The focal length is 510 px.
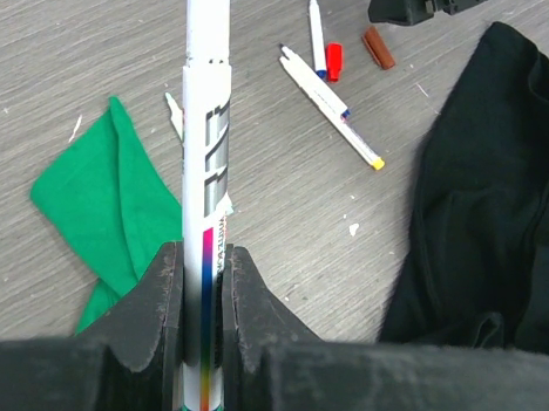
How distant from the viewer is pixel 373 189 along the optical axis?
44.5cm

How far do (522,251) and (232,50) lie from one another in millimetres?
293

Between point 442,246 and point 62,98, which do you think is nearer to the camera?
point 62,98

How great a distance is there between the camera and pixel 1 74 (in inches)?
14.77

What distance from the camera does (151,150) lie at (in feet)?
1.301

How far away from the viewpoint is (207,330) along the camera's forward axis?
11.5 centimetres

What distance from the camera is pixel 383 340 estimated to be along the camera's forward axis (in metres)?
0.413

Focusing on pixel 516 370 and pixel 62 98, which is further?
pixel 62 98

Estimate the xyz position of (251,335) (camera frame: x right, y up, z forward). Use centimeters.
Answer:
(-0.4, -2.1, 8.1)

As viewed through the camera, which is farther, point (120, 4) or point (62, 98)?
point (120, 4)

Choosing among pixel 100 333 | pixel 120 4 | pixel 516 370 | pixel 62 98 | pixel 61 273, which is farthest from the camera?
pixel 120 4

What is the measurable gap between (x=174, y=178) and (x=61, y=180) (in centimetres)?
8.6

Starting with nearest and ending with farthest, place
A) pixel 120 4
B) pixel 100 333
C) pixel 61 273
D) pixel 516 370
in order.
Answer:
1. pixel 516 370
2. pixel 100 333
3. pixel 61 273
4. pixel 120 4

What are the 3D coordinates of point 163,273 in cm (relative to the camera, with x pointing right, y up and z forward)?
(-2.5, -1.5, 11.3)

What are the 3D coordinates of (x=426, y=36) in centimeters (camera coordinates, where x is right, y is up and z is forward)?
(14.1, 16.0, 49.8)

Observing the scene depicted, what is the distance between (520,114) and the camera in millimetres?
491

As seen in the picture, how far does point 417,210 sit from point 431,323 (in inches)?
3.59

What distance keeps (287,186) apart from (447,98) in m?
0.180

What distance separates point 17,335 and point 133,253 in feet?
0.328

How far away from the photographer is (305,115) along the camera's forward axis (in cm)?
44.3

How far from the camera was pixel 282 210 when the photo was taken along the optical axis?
41.7 centimetres

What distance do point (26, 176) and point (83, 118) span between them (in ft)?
0.209

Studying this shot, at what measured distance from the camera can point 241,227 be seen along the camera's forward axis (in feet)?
1.324
